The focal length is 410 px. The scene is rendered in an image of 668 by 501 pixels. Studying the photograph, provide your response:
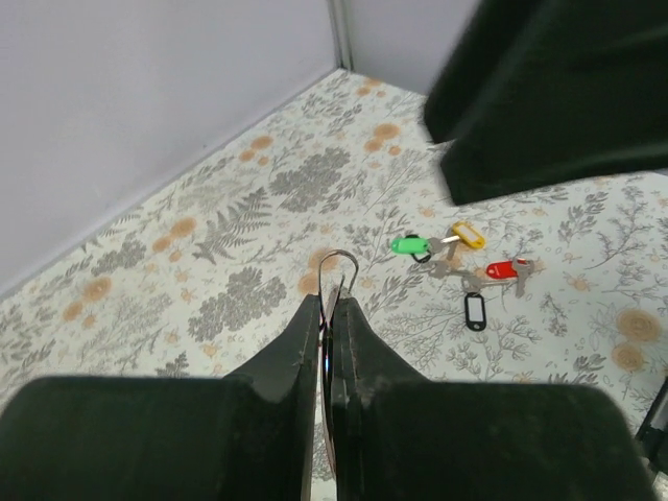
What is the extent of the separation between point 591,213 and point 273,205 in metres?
0.433

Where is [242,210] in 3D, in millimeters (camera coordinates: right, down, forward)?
(-144, -70, 621)

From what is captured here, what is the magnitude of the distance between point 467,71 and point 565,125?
47 mm

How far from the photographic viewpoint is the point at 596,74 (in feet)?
0.239

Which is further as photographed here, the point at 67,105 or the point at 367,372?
the point at 67,105

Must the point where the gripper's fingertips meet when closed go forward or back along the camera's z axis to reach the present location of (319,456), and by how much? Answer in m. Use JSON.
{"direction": "forward", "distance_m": 0.240}

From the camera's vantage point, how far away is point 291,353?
0.297ft

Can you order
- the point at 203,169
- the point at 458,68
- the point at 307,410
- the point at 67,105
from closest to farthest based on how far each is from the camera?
the point at 307,410 → the point at 458,68 → the point at 67,105 → the point at 203,169

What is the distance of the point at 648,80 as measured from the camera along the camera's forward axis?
72mm

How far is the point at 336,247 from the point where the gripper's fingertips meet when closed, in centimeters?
39.6

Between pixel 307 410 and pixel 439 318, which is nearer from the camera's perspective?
pixel 307 410

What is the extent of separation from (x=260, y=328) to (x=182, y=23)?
1.580 ft

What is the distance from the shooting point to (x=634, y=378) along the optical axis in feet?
1.260

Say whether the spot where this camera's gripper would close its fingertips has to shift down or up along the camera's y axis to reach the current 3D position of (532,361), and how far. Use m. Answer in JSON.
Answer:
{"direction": "down", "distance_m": 0.089}

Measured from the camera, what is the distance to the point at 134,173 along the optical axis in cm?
67.4

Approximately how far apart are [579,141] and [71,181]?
70.3 centimetres

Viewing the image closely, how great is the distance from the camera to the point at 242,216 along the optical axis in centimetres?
61.2

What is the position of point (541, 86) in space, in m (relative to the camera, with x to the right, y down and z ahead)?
(0.038, -0.032, 0.075)

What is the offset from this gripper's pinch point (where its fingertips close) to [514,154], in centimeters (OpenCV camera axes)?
(4.1, -4.0, -6.6)

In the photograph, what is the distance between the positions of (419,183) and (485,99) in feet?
1.729

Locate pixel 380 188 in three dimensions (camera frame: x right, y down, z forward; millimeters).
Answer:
(65, -101, 601)

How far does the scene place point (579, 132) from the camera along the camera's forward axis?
0.079 m

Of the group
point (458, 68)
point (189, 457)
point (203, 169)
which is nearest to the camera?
point (189, 457)

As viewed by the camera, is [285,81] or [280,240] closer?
[280,240]

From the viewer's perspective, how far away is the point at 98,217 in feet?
2.177

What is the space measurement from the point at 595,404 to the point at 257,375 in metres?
0.058

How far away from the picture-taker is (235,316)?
50.3 cm
